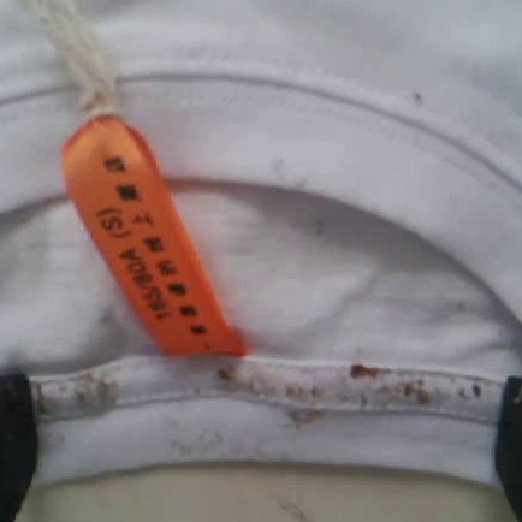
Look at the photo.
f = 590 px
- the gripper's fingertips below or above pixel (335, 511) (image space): Above.
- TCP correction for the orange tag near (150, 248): Left: 0.8 inches, then up: 1.6 inches.
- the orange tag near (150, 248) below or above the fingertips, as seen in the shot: Above.
